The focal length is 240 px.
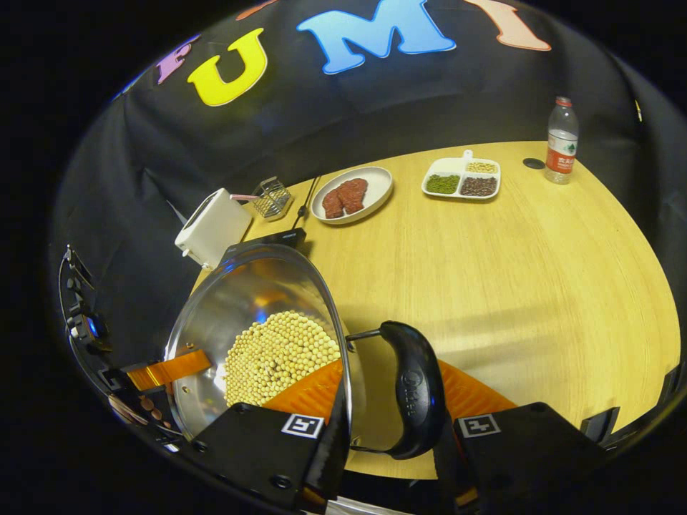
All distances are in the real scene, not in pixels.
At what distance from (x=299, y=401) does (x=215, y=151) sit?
91.4 centimetres

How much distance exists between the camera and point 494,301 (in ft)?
0.810

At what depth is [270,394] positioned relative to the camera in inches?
7.06

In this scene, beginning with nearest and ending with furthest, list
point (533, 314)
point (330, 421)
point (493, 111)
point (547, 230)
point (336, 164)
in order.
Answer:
1. point (330, 421)
2. point (533, 314)
3. point (547, 230)
4. point (493, 111)
5. point (336, 164)

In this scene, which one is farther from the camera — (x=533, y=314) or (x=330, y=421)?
(x=533, y=314)

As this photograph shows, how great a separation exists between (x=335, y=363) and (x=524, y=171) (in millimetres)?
554

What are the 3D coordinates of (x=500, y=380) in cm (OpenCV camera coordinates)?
(17.0, 16.2, 18.0)

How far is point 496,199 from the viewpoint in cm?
35.1

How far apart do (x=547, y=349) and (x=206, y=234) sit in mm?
749

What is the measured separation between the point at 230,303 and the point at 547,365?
0.383 metres

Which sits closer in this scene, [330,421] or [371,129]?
[330,421]

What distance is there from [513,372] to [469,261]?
19.3 cm

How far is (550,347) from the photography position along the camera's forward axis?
0.167m

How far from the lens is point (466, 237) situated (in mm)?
333

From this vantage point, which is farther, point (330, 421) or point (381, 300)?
point (381, 300)

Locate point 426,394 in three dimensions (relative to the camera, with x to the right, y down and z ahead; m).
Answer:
(0.031, 0.063, 0.073)

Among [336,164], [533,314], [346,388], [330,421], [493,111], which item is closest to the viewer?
[330,421]

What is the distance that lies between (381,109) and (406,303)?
1.888ft

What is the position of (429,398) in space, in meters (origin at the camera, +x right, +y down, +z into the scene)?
(0.031, 0.065, 0.072)

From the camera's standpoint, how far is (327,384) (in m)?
0.102

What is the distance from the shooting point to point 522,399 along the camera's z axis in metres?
0.149

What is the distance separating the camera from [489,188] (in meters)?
0.361

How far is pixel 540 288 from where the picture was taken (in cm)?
22.0
